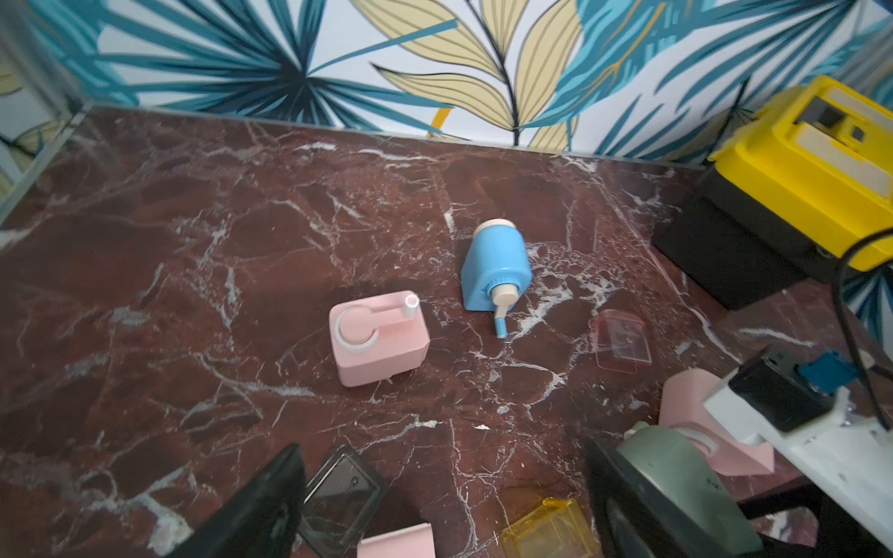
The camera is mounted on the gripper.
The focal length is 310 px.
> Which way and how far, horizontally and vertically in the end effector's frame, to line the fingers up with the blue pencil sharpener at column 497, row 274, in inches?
right 2.0 inches, down 1.8 inches
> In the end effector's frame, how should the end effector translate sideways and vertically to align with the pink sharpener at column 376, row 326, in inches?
left 2.2 inches, down 2.3 inches
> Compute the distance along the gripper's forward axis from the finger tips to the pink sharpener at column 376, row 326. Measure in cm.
14.6 centimeters
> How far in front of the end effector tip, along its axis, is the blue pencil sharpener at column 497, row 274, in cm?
20.7 centimeters
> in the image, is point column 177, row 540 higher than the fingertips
no
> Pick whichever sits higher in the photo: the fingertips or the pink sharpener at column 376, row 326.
the pink sharpener at column 376, row 326
